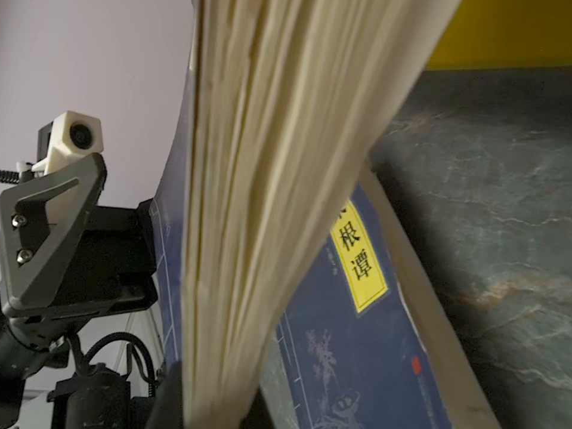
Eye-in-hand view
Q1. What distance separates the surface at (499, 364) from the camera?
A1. around 239 millimetres

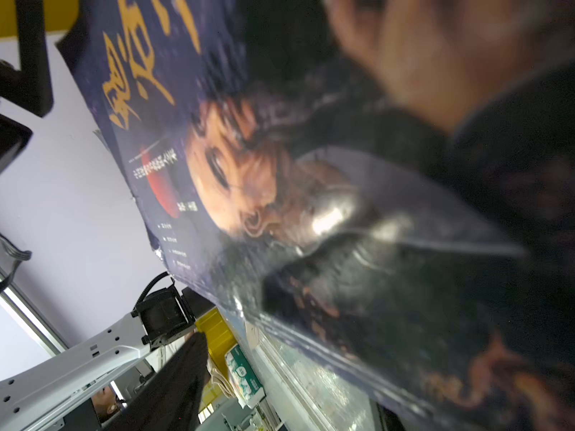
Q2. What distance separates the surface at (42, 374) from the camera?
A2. around 334 millimetres

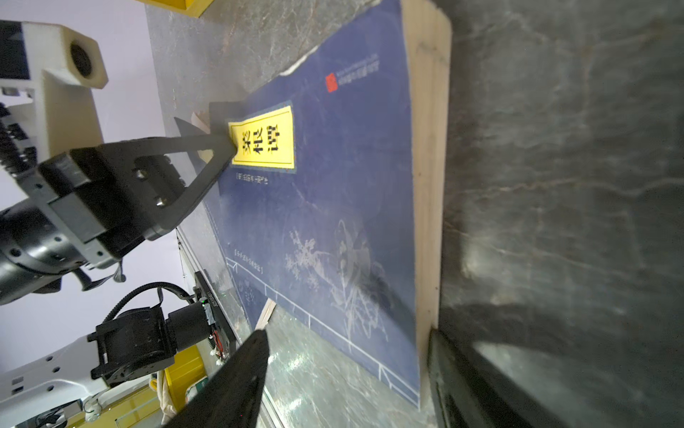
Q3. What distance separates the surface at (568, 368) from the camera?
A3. around 68 millimetres

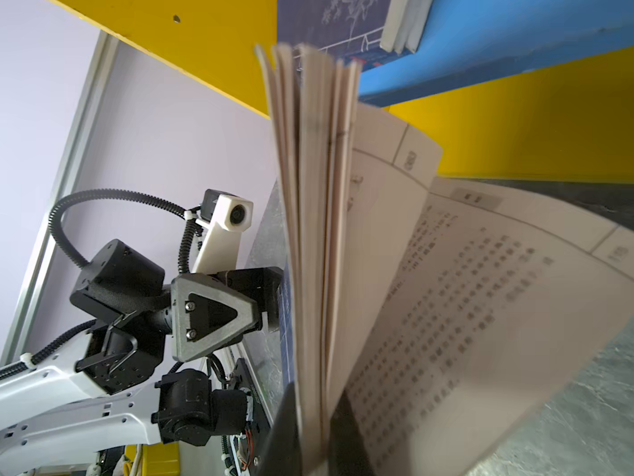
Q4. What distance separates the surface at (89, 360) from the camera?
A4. around 317 millimetres

